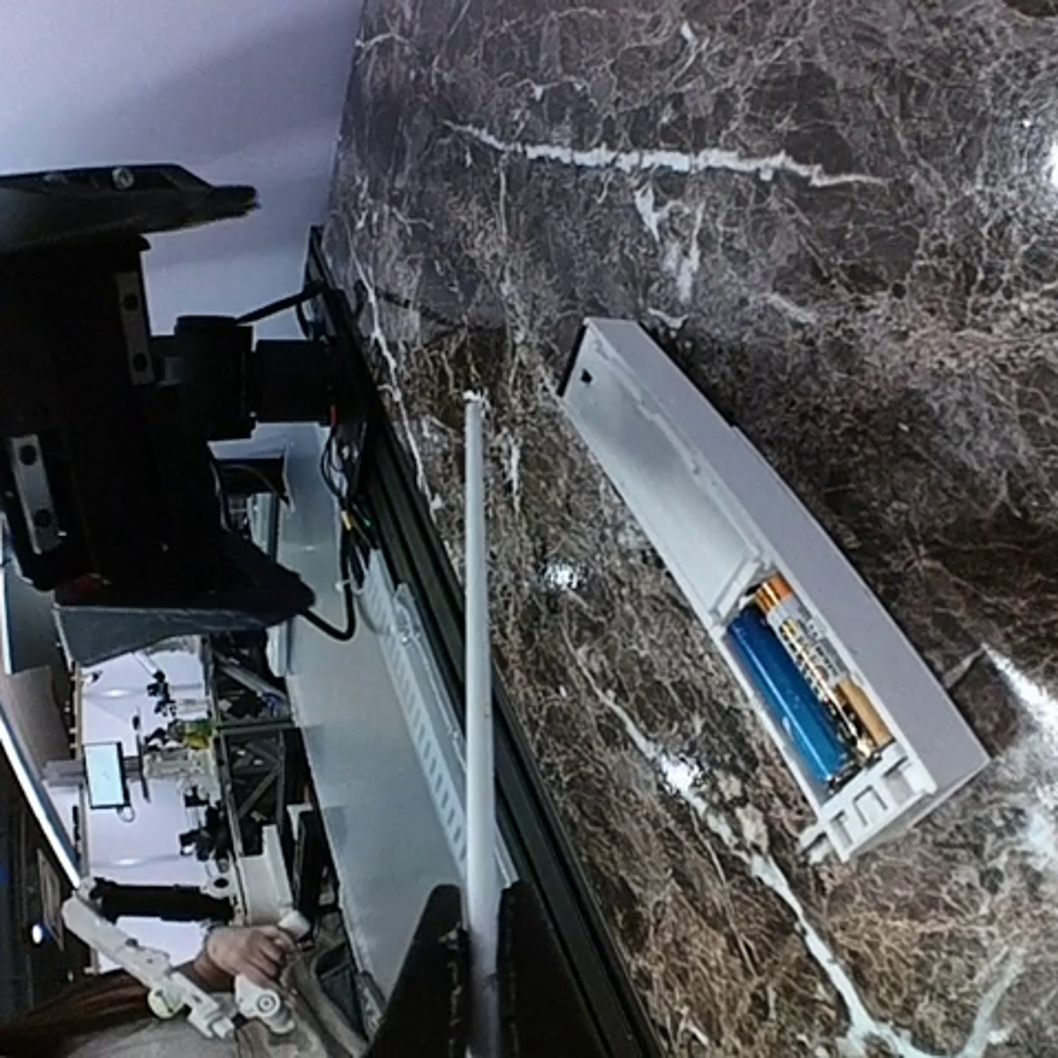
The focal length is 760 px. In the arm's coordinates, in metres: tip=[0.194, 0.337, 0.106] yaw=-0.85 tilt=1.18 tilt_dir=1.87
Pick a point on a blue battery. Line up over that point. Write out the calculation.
Blue battery: pixel (781, 684)
Where the gripper would land: (849, 797)
Error right in the picture ≈ -0.022 m
Error up in the picture ≈ 0.018 m
Picture right, in the arm's axes = (cos(yaw), sin(yaw)) = (cos(-0.85), sin(-0.85)) = (0.660, -0.751)
Picture up, in the arm's axes = (-sin(yaw), cos(yaw)) = (0.751, 0.660)
Move = error right * picture right + error up * picture up = -0.022 * (0.660, -0.751) + 0.018 * (0.751, 0.660) = (-0.001, 0.028) m
Goal = tip + move = (0.194, 0.337) + (-0.001, 0.028) = (0.193, 0.365) m
Distance to move = sqrt((-0.001)^2 + 0.028^2) = 0.028 m
Lined up before moving (within 0.02 m)? 0.028 >= 0.02, so no
